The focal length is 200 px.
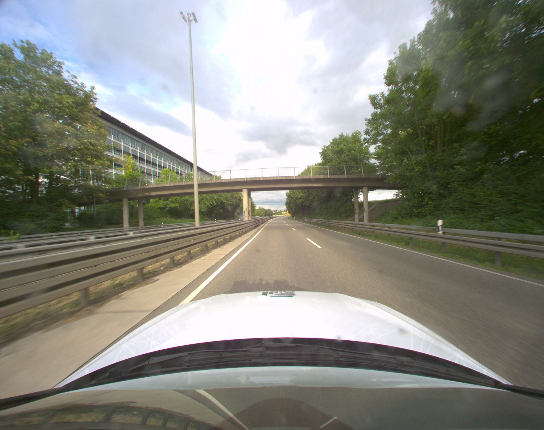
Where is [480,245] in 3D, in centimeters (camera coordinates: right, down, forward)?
(647, 99, 645)

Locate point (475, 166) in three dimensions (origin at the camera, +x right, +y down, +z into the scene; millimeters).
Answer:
(10795, -2510, 11006)

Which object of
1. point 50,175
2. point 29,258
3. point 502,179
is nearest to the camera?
point 29,258

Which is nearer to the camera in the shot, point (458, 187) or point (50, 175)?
point (458, 187)

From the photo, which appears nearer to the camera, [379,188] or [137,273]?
[137,273]

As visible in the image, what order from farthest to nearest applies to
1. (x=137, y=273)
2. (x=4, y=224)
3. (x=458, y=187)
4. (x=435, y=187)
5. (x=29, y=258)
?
1. (x=4, y=224)
2. (x=435, y=187)
3. (x=458, y=187)
4. (x=137, y=273)
5. (x=29, y=258)

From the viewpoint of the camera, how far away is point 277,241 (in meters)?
11.9

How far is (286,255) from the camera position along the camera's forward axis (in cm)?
759

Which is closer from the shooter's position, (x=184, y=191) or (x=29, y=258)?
(x=29, y=258)

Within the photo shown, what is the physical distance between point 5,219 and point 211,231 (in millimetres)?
18017

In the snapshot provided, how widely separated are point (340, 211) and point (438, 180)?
67.2ft

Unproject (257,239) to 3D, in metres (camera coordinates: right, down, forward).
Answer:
(-1.16, 1.63, 13.11)

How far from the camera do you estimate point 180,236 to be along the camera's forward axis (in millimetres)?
6337

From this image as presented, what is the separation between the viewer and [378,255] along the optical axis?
7.37m

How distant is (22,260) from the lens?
8.32 ft

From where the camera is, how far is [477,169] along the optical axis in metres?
10.5

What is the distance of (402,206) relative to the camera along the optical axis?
17843 millimetres

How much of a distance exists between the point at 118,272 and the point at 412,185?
62.8 feet

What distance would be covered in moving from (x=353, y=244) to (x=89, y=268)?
9.84m

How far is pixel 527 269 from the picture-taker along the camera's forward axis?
5.67m

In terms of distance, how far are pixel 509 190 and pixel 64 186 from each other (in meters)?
31.1

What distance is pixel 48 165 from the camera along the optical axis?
15.3 metres

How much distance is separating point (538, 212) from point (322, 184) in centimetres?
1606
